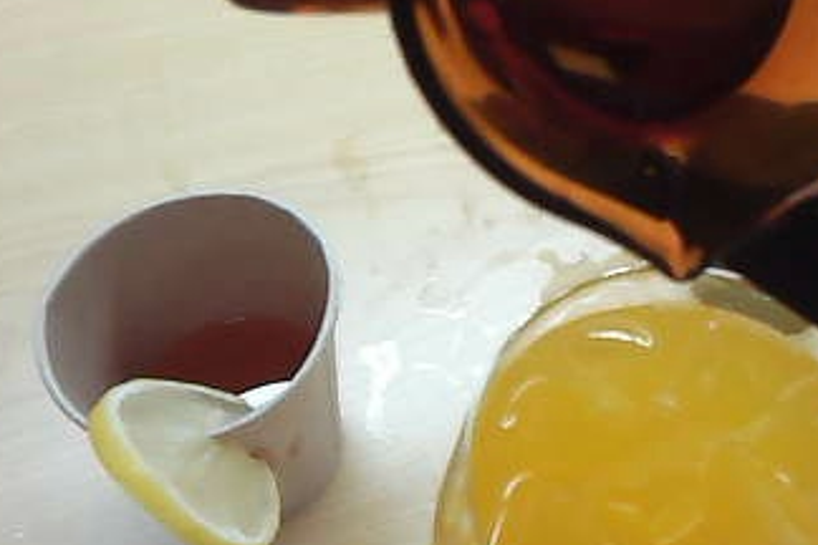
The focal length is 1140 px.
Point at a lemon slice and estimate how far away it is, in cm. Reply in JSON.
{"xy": [210, 490], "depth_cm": 26.9}
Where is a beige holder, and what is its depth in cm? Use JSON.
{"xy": [188, 263], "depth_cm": 33.1}
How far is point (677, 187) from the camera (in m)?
0.126
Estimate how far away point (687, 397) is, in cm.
17.7
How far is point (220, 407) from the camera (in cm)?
28.8
